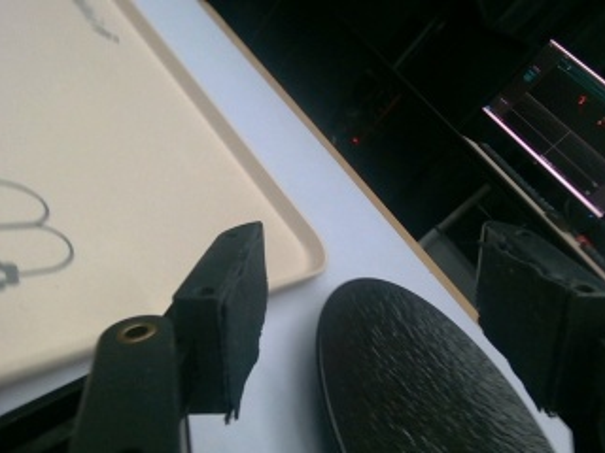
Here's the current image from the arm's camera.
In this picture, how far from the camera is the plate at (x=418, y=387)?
25.0 cm.
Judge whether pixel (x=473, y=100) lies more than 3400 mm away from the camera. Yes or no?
No.
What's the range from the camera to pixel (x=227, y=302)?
7.0 cm.
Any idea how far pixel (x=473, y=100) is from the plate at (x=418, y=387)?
164.9 cm.
